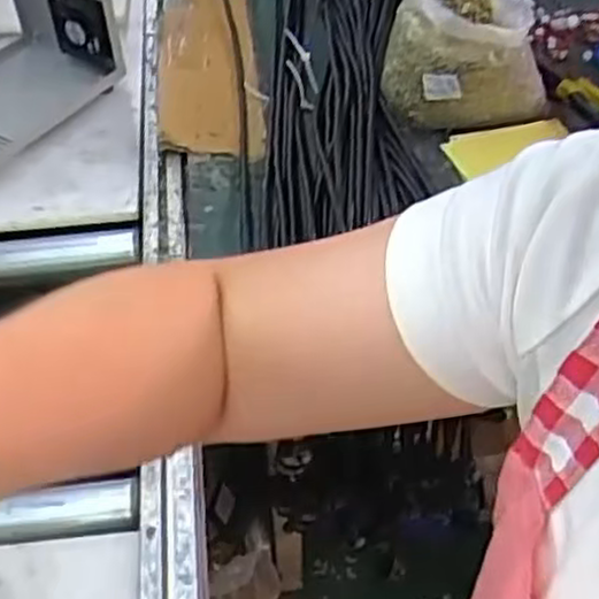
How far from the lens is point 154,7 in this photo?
45.75 inches

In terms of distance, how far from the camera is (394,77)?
0.942 m

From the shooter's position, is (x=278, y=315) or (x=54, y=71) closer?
(x=278, y=315)

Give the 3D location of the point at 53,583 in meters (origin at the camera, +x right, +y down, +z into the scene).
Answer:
(-0.170, 0.196, 0.598)

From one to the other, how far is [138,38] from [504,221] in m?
0.907

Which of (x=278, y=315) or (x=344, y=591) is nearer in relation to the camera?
(x=278, y=315)

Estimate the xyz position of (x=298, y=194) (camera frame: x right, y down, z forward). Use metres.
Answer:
(-0.001, -0.109, 0.896)

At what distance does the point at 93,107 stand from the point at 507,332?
81.2cm

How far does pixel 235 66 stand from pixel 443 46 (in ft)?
0.967

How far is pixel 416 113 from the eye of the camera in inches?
37.61

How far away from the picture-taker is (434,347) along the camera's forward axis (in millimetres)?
319

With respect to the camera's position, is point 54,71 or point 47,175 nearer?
point 47,175

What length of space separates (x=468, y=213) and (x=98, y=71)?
0.814m

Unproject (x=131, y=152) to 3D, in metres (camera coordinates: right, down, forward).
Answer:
(-0.190, -0.166, 0.973)

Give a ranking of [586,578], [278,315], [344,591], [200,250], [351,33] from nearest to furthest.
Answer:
1. [586,578]
2. [278,315]
3. [200,250]
4. [351,33]
5. [344,591]

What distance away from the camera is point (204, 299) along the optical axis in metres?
0.366

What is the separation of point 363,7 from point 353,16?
24 millimetres

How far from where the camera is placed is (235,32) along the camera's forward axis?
1.137 meters

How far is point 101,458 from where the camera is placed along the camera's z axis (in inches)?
13.47

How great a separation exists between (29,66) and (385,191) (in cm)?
48.0

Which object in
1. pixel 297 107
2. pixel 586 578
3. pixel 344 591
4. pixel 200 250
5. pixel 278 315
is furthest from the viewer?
pixel 344 591

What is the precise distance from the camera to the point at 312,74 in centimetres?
106.0

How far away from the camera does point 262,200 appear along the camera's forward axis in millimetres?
900
